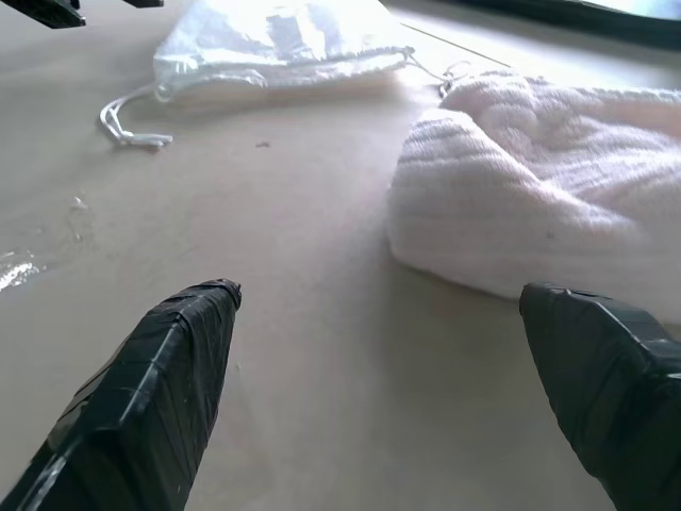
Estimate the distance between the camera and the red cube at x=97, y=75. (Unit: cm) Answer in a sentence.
I can't see the red cube here.

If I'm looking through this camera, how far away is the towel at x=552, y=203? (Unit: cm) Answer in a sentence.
The towel at x=552, y=203 sits about 14.3 cm away.

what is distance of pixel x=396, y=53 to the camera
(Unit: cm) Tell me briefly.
Maybe 31.2 cm.

